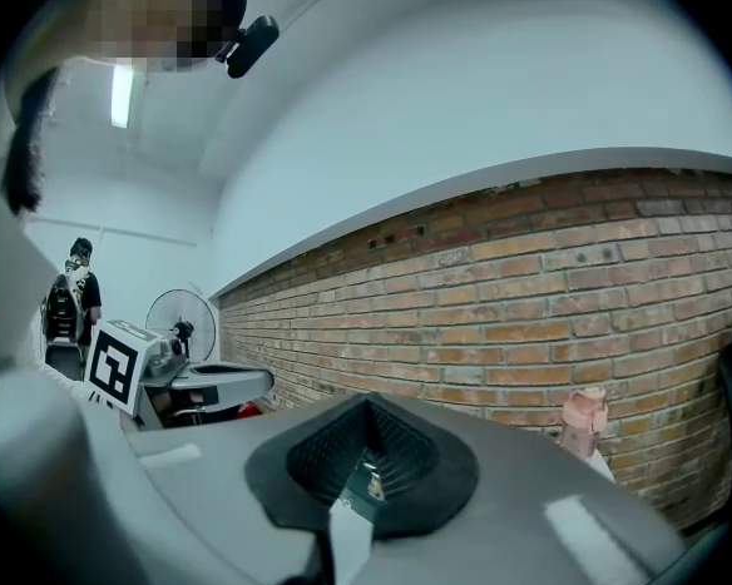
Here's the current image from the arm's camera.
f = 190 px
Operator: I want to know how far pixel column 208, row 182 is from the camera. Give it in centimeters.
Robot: 211.9 cm
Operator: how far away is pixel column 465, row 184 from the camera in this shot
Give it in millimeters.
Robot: 460 mm
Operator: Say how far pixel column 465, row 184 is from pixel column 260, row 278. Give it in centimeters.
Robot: 143.2 cm
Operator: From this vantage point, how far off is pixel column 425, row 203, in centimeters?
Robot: 56.2 cm
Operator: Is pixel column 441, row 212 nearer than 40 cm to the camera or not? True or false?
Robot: False
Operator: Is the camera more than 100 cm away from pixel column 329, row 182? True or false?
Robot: False
